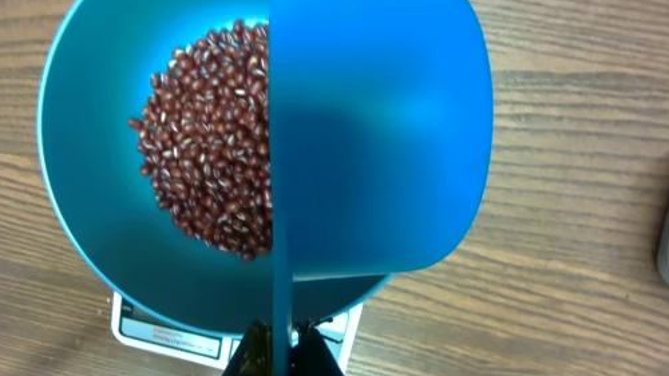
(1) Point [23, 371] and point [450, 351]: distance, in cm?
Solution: Roughly 29.3 centimeters
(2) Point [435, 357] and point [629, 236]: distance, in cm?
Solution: Roughly 14.0 centimeters
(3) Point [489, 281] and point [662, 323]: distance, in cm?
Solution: Roughly 11.0 centimeters
